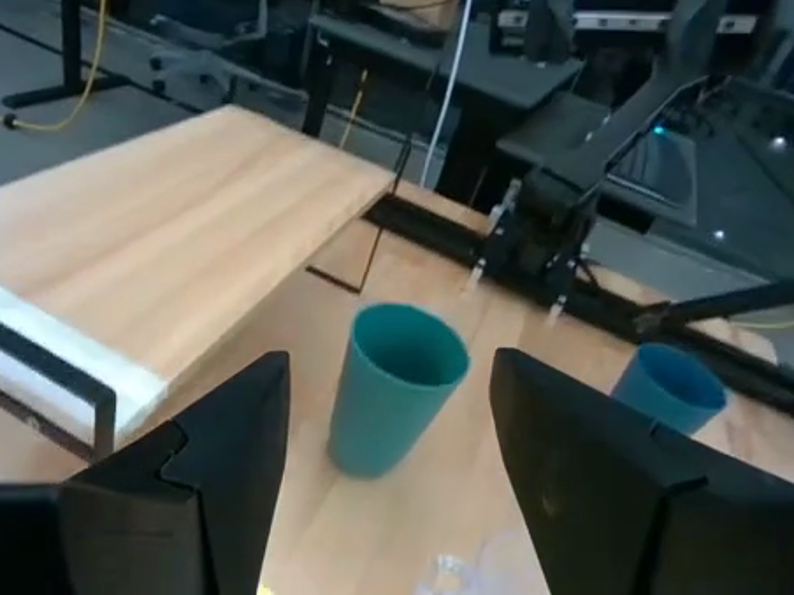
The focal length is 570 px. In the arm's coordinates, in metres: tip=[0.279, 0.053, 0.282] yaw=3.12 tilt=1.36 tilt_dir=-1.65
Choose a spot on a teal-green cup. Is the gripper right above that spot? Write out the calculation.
Teal-green cup: pixel (406, 364)
Where the gripper would land: below the picture
Offset right in the picture ≈ 0.104 m
Offset up in the picture ≈ 0.260 m
Picture right, in the arm's axes = (cos(yaw), sin(yaw)) = (cos(3.12), sin(3.12)) = (-1.000, 0.022)
Picture up, in the arm's axes = (-sin(yaw), cos(yaw)) = (-0.022, -1.000)
Move = offset right * picture right + offset up * picture up = 0.104 * (-1.000, 0.022) + 0.260 * (-0.022, -1.000) = (-0.110, -0.258) m
New position = tip + move = (0.279, 0.053) + (-0.110, -0.258) = (0.169, -0.205) m
Length of the move = sqrt((-0.110)^2 + (-0.258)^2) = 0.280 m
Lined up (within 0.02 m)? 0.280 >= 0.02, so no
